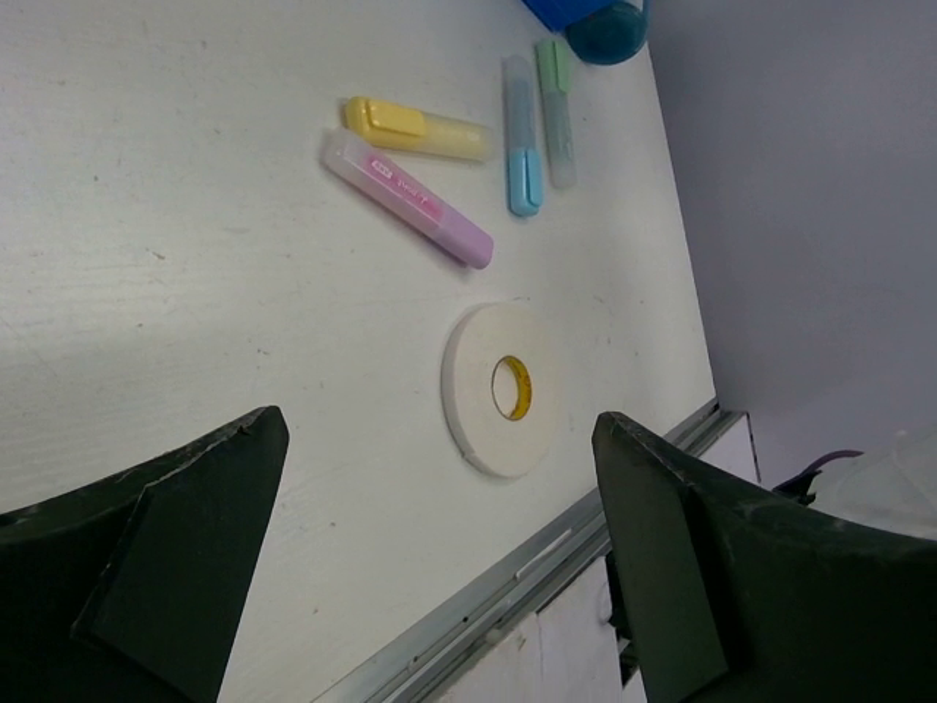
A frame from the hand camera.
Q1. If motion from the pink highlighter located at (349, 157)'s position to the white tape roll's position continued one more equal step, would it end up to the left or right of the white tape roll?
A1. Right.

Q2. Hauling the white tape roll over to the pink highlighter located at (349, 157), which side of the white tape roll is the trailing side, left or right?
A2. Right.

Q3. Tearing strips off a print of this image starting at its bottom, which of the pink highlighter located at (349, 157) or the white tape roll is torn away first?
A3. The white tape roll.

